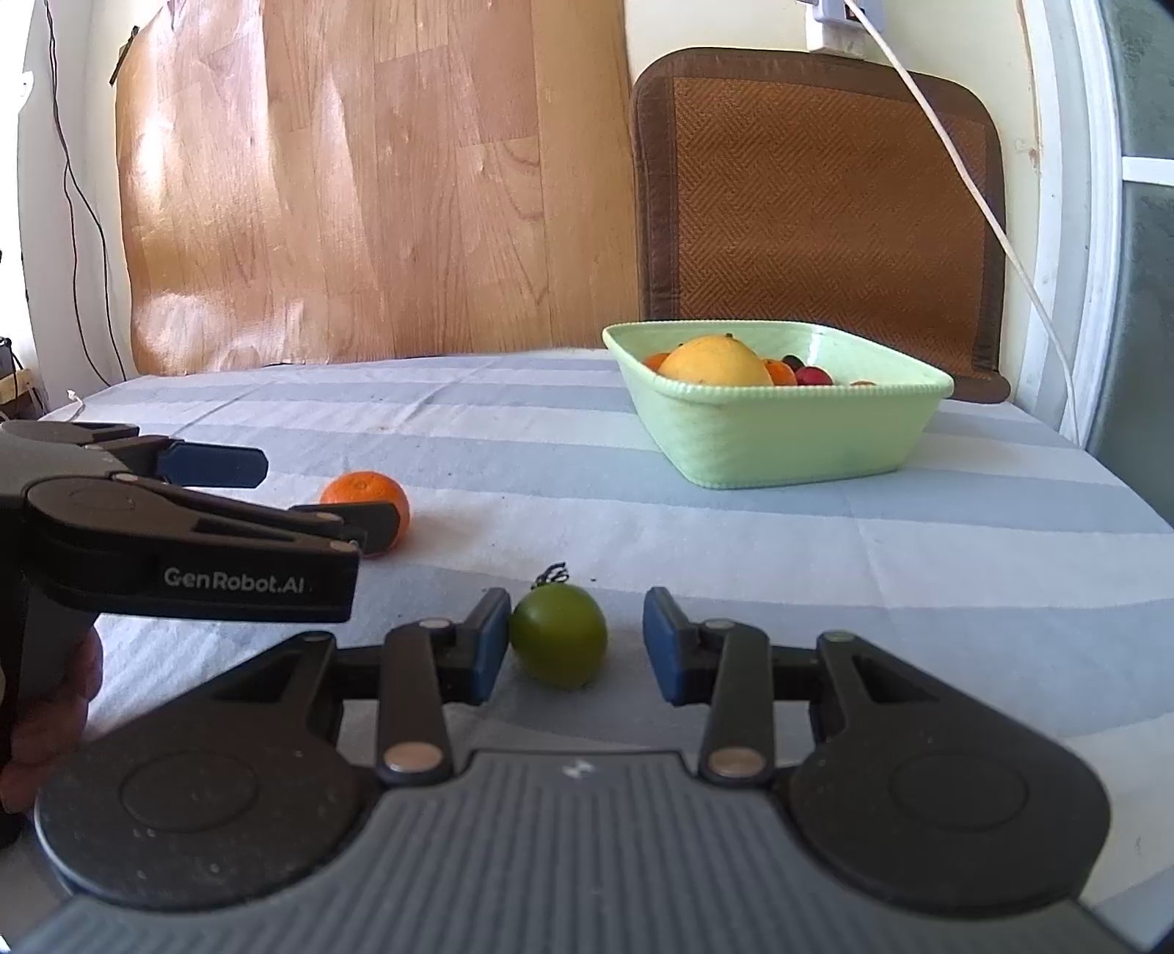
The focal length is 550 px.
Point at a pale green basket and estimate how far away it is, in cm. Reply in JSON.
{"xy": [727, 439], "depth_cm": 23.1}
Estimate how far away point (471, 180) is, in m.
0.490
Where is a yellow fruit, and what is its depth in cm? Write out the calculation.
Position in the image: (711, 359)
Edge pixels: (666, 358), (762, 361)
Span in the image = √((762 − 666)² + (361 − 358)²) = 96 px
True span ≈ 4.7 cm
Distance = focal length × true span ÷ span in the image = 550 × 4.7 ÷ 96 = 26.9 cm
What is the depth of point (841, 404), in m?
0.220
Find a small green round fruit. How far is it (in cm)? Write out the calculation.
Position in the image: (556, 624)
Edge pixels: (514, 609), (603, 658)
Span in the image = √((603 − 514)² + (658 − 609)²) = 102 px
True span ≈ 2.8 cm
Distance = focal length × true span ÷ span in the image = 550 × 2.8 ÷ 102 = 15.1 cm
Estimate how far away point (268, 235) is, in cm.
54.7
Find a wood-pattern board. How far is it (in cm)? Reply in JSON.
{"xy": [344, 180], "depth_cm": 50.6}
